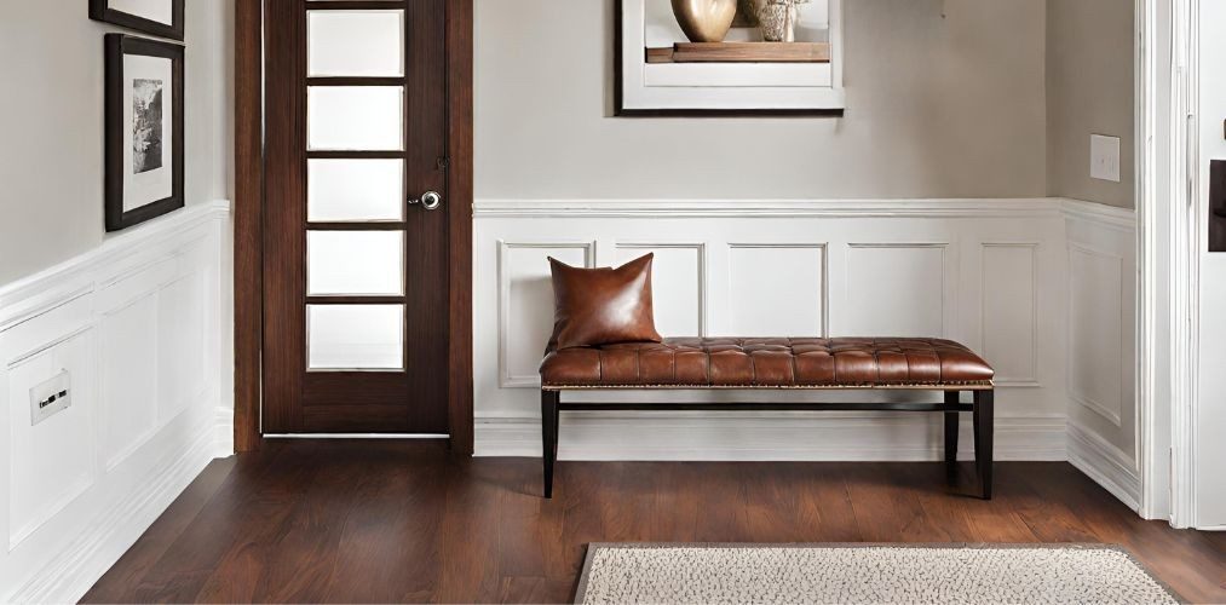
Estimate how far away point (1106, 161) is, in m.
4.160
